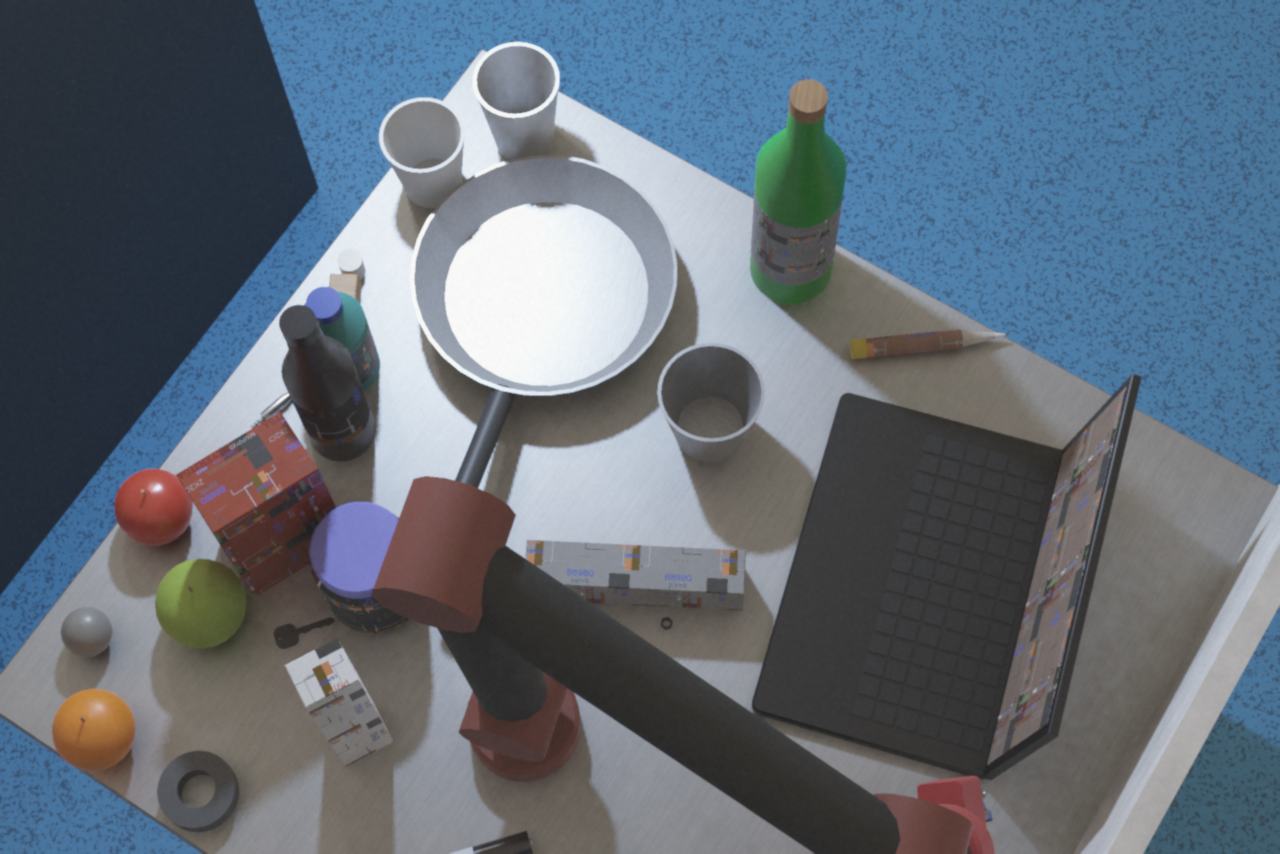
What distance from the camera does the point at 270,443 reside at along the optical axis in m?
1.668

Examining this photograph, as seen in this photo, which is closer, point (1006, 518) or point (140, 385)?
point (1006, 518)

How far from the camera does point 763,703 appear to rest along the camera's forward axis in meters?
1.742

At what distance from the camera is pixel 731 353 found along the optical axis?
1.790 meters

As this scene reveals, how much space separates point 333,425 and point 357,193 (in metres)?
0.933

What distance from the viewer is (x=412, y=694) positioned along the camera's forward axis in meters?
1.763

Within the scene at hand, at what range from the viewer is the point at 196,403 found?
254.1 centimetres

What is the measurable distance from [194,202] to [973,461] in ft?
3.339

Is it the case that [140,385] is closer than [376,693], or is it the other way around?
[376,693]

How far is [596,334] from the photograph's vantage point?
188.1 cm

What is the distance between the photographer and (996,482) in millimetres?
1810

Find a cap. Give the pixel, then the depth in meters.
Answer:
(351, 262), 1.892 meters

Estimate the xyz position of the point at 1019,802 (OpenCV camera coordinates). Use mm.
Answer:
(315, 311, 1718)

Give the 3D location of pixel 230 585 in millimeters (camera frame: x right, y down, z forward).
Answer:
(-344, 133, 1743)

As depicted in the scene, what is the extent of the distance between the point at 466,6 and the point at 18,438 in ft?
2.821

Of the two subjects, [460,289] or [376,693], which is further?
[460,289]

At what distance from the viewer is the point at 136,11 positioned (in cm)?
206.0

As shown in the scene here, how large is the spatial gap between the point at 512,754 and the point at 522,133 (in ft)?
1.880
